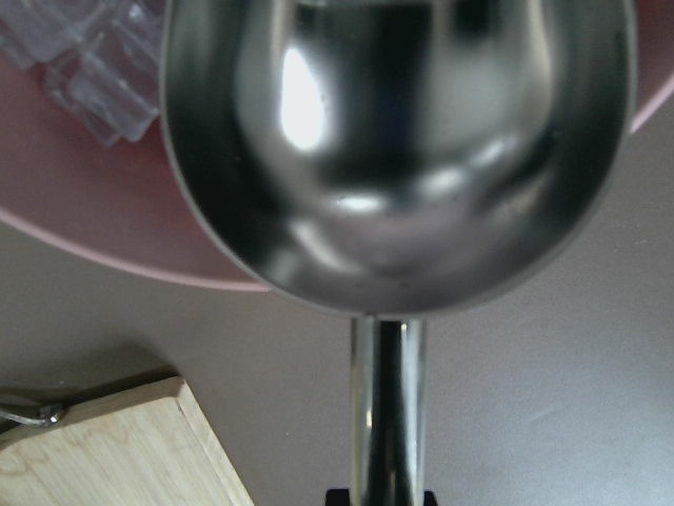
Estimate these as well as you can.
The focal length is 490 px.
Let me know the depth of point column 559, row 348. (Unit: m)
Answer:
Looks like 0.25 metres.
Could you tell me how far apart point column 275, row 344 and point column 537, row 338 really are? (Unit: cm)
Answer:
My estimate is 13 centimetres.
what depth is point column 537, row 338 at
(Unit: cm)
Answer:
Close to 25 centimetres.
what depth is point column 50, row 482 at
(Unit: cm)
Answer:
About 24 centimetres.
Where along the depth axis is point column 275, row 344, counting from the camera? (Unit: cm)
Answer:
It's roughly 24 centimetres from the lens.
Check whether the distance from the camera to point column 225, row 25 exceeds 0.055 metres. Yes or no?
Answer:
Yes.
